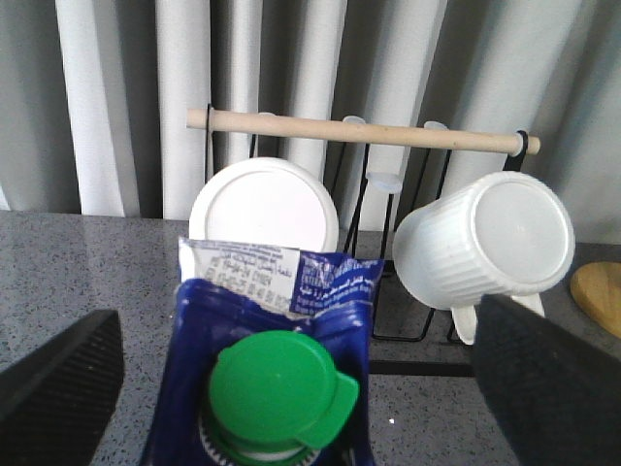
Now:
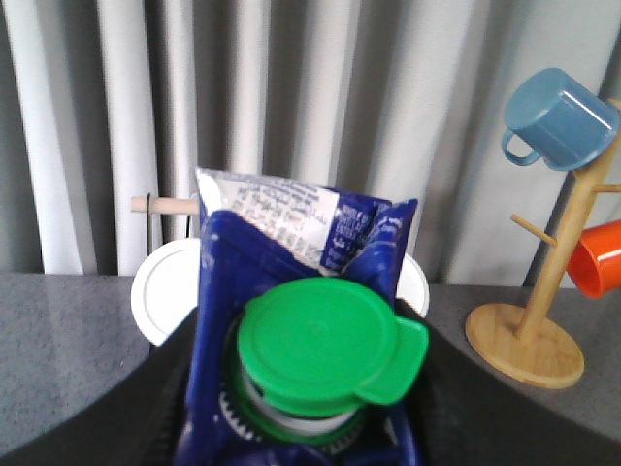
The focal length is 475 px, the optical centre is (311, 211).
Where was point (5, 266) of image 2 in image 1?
[37, 205]
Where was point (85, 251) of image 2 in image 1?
[127, 190]
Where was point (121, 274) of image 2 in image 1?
[167, 217]
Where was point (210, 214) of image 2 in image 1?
moved
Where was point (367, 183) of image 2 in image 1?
[455, 118]
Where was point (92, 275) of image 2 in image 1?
[135, 217]
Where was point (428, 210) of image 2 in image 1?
hidden
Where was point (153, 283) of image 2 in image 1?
[218, 215]
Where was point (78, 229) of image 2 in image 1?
[118, 163]
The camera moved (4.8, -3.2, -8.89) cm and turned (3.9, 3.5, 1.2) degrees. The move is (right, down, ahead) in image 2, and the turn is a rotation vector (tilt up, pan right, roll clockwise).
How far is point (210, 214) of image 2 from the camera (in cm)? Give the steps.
Same point in image 1: it moved, so can't triangulate
Depth by eye ≈ 9.3 cm
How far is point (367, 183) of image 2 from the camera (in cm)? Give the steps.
Same point in image 1: (455, 118)
Lens distortion: small
Corrected for the turn = (455, 118) rotated by (-3.9, -3.5, -1.2) degrees = (421, 150)
Parallax in x = 421 - 367 = 54 px
Pixels from centre = 421 - 311 = 110 px
Depth = (focal length * move right - pixels from centre * move ahead) / parallax = (475 * 4.8 - 110 * (-8.89)) / 54 = (2280 - (-977.9)) / 54 = 3257.9 / 54 = 60.3 cm
